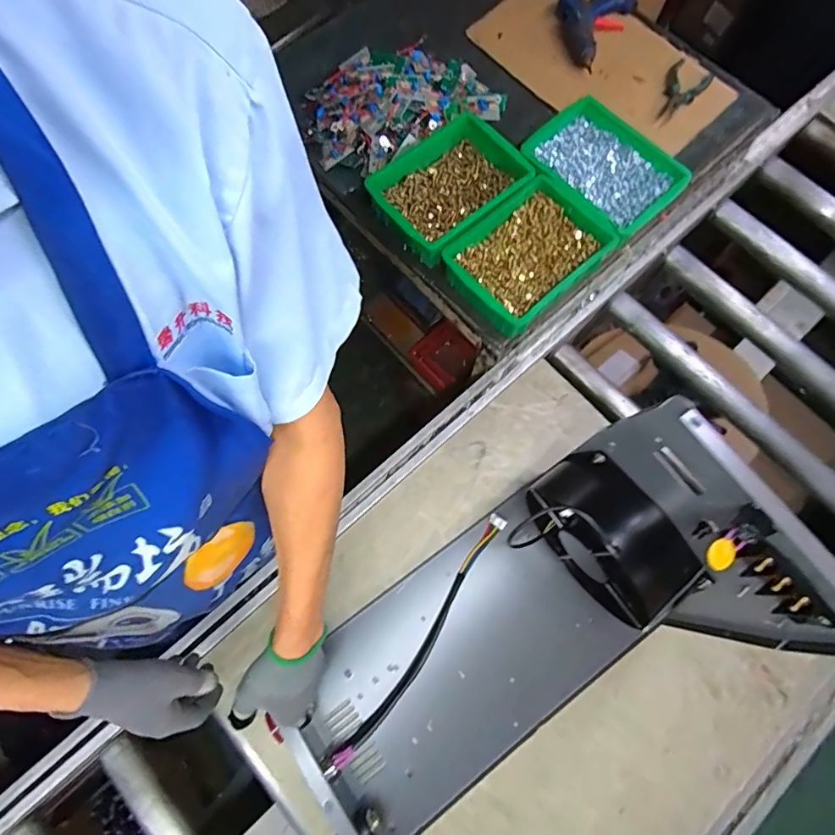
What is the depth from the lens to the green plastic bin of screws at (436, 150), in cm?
86.8
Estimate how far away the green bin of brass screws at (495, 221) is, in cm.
83.1
